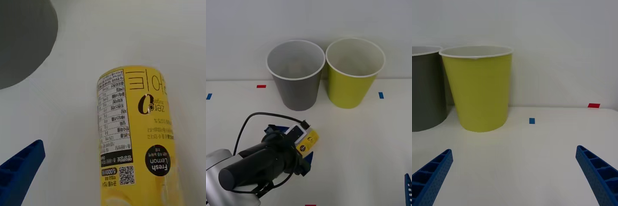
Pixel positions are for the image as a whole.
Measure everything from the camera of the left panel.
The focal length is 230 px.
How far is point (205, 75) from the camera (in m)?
0.232
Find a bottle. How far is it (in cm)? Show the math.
Pixel: (140, 160)
Endpoints: (99, 168), (177, 164)
Size in pixels = √((177 - 99)² + (168 - 164)²) = 78 px
Actual size ≈ 5.9 cm
Depth = focal length × actual size / size in pixels = 230 × 5.9 / 78 = 17.4 cm
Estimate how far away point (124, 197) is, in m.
0.155
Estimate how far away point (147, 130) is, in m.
0.171
